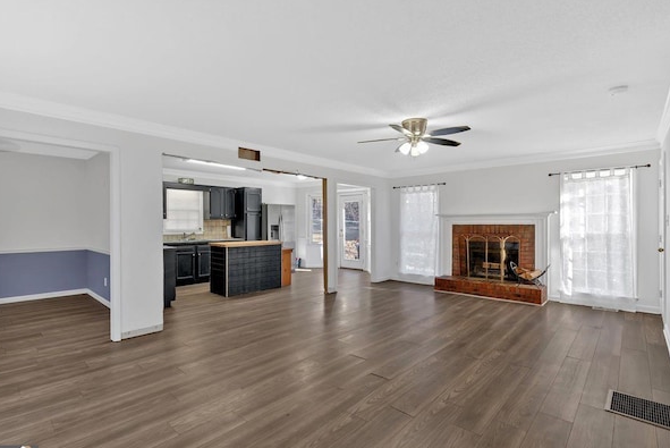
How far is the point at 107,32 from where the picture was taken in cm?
218

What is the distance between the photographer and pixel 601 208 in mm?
5444

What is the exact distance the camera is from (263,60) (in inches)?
101

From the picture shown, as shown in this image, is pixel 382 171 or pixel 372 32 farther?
pixel 382 171

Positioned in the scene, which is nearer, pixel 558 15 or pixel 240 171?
pixel 558 15

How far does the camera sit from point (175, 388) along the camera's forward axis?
2798 millimetres

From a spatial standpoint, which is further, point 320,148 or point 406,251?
point 406,251

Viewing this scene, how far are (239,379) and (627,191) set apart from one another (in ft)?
19.4

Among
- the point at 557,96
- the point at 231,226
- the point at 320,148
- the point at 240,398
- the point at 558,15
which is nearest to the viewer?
the point at 558,15

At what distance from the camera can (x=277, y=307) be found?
5.49 meters

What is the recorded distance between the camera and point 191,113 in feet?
12.4

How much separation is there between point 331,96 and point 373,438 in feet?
9.18

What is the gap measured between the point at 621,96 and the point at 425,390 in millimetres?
3266

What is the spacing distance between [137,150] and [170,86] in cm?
140

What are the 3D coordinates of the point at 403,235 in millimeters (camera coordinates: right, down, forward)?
(1505, 256, 7754)

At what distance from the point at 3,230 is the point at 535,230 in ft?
29.3

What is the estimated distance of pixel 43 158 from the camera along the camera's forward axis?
6.04 meters

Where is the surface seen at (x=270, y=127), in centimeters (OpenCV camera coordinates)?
(-81, -120, 433)

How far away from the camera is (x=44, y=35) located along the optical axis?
7.26 feet

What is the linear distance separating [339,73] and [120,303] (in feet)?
11.3

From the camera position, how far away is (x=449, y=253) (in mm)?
7106

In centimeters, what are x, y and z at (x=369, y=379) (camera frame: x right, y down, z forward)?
(29, 134, 298)

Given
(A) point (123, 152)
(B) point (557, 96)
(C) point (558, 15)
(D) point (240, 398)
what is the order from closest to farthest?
(C) point (558, 15), (D) point (240, 398), (B) point (557, 96), (A) point (123, 152)
